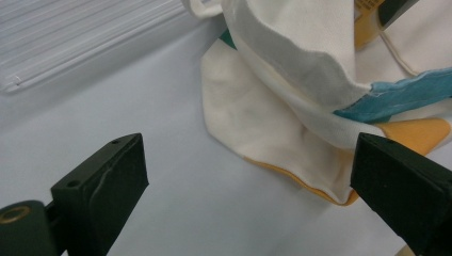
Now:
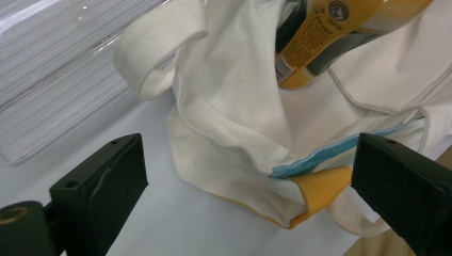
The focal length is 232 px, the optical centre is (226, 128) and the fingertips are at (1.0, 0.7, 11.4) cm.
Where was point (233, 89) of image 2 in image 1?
[291, 24]
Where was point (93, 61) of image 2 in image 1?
out of view
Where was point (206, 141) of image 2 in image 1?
[249, 87]
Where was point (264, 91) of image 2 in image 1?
[337, 17]
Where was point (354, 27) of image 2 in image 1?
out of view
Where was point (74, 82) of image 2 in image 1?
[94, 9]
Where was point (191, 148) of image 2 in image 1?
[228, 97]
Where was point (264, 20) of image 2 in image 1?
out of view
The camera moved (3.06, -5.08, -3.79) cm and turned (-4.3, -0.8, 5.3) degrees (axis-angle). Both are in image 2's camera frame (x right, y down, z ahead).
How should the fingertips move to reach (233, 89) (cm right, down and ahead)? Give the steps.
In image 1: (291, 24)
Lens distortion: small
Without the rotation = (291, 24) rotated by (4.3, 0.8, -5.3) degrees = (286, -4)
Disparity in y = -4 - 89 = -93 px
Pixels from centre = -4 - 128 = -132 px
Depth = (focal length * move down - pixels from centre * move ahead) / disparity = (232 * (-5.08) - (-132) * (-3.79)) / (-93) = (-1178.56 - 500.28) / (-93) = -1678.84 / (-93) = 18.1 cm
Right of the camera = (x - centre x) * depth / focal length = (233 - 226) * 18.1 / 232 = 0.5 cm
Down from the camera = (y - centre y) * depth / focal length = (89 - 128) * 18.1 / 232 = -3.0 cm
From the fingertips = (right, down, depth) - fingertips = (0.5, -3.0, 18.1) - (1.0, 0.7, 11.4) = (-0.5, -3.7, 6.7) cm
Is that point where the fingertips would close? no
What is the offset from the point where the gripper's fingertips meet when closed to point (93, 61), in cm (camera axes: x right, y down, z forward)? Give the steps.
In image 1: out of view, so can't triangulate
Depth ~ 20.8 cm
Right of the camera = (x - centre x) * depth / focal length = (93 - 226) * 20.8 / 232 = -11.9 cm
Down from the camera = (y - centre y) * depth / focal length = (61 - 128) * 20.8 / 232 = -6.0 cm
From the fingertips = (right, down, depth) - fingertips = (-11.9, -6.0, 20.8) - (1.0, 0.7, 11.4) = (-12.9, -6.7, 9.4) cm
Is that point where the fingertips would close? no
